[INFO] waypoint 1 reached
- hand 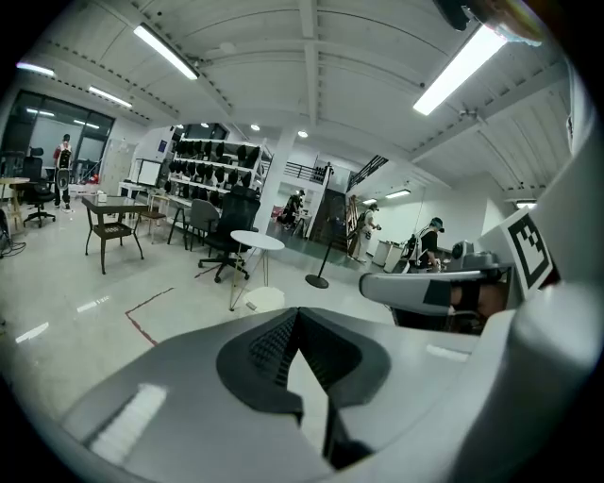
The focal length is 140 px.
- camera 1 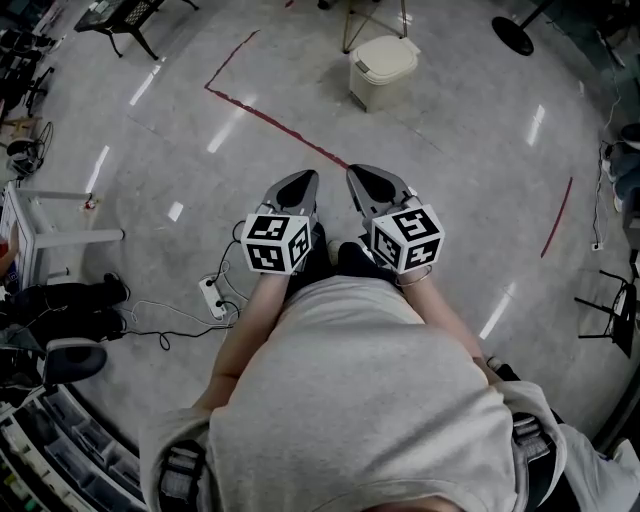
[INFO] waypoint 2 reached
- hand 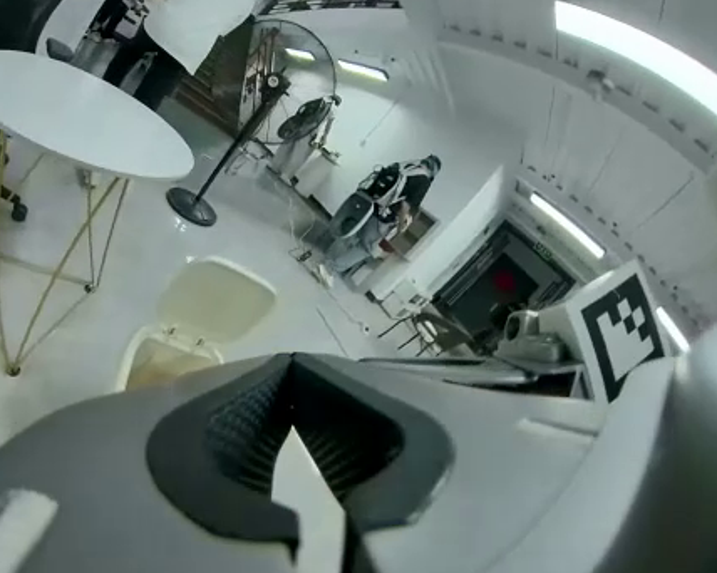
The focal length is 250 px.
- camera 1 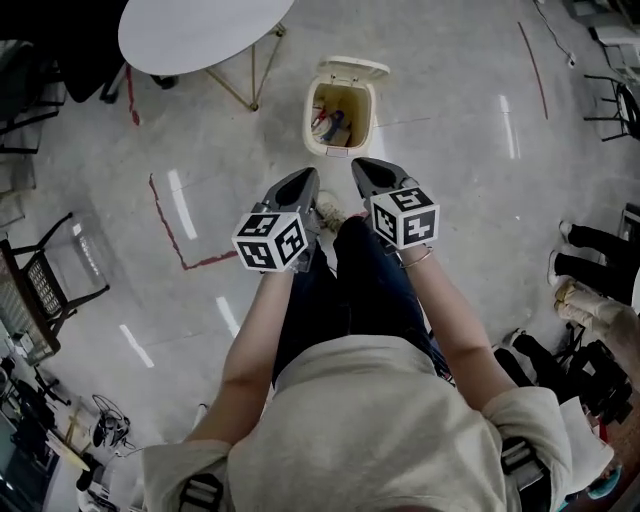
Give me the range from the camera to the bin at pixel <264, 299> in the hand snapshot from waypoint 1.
0.86 m
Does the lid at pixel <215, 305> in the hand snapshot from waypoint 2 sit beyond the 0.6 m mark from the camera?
No
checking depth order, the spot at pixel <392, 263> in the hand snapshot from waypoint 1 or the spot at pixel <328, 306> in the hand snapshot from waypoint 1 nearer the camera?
The spot at pixel <328, 306> in the hand snapshot from waypoint 1
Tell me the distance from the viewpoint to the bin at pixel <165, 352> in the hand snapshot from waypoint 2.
0.44 m
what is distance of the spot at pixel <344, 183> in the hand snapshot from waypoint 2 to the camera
3.83 m
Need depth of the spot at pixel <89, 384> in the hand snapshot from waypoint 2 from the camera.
0.46 m
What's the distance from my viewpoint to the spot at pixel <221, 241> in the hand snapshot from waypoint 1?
1.48 m
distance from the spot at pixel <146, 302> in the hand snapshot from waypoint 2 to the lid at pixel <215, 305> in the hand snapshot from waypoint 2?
0.69 m
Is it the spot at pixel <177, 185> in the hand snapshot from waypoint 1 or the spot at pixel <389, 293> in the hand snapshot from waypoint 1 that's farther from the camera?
The spot at pixel <177, 185> in the hand snapshot from waypoint 1
